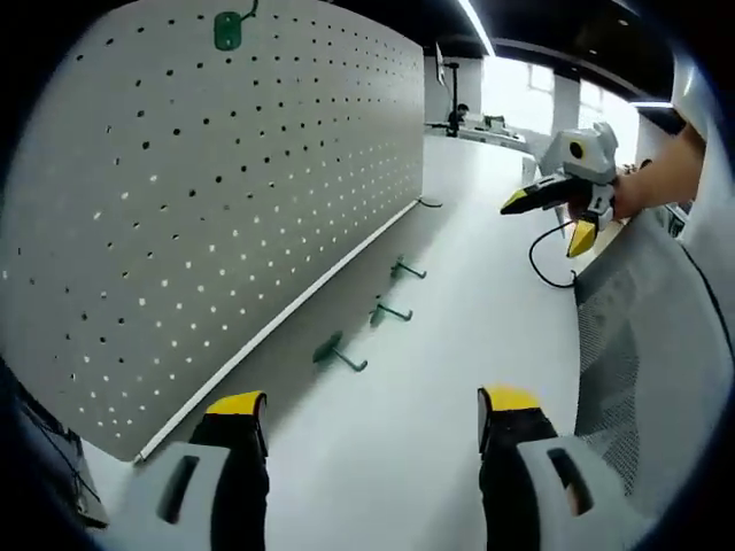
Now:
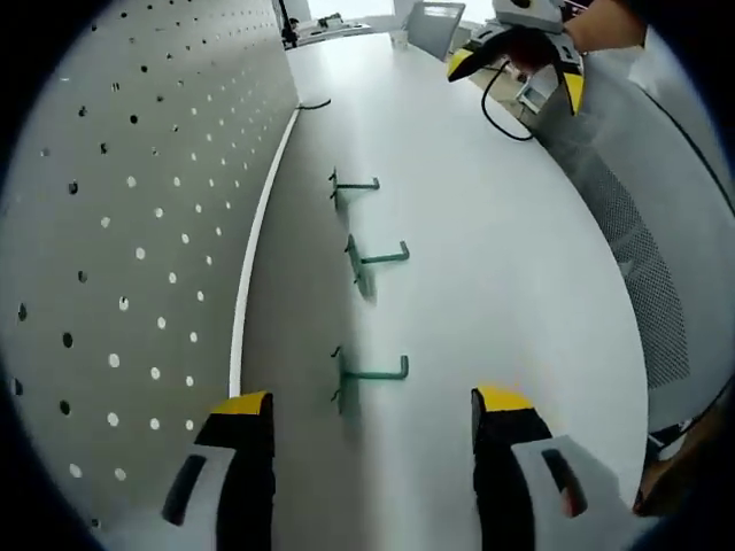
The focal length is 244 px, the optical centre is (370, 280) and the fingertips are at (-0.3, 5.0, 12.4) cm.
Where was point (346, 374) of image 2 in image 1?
[332, 349]
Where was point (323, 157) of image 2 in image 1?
[403, 245]
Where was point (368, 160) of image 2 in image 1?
[431, 258]
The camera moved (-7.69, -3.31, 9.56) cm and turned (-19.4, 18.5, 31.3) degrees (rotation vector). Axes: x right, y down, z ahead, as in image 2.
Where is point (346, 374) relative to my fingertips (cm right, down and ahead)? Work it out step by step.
Match in image 1: (332, 349)
Lens distortion: small
Corrected for the turn = (332, 349) rotated by (19.4, -18.5, -31.3) degrees = (274, 302)
Shift in x = 274 - 346 = -72 px
Pixels from centre = 274 - 370 = -96 px
Depth = (focal length * move right - pixels from centre * move ahead) / shift = (244 * (-7.69) - (-96) * 9.56) / (-72) = (-1876.36 - (-917.76)) / (-72) = -958.6 / (-72) = 13.3 cm
Right of the camera: about -1.4 cm
Down from the camera: about 5.5 cm
From the fingertips = (right, down, depth) - fingertips = (-1.4, 5.5, 13.3) - (-0.3, 5.0, 12.4) = (-1.1, 0.5, 0.9) cm
Between the fingers? maybe
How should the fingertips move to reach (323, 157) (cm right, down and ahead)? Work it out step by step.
Match in image 1: (403, 245)
Lens distortion: too large to triangulate
Estimated depth: about 24.7 cm
Right of the camera: about -5.4 cm
Down from the camera: about -13.9 cm
From the fingertips = (right, down, depth) - fingertips = (-5.4, -13.9, 24.7) - (-0.3, 5.0, 12.4) = (-5.1, -18.9, 12.3) cm
Between the fingers? no
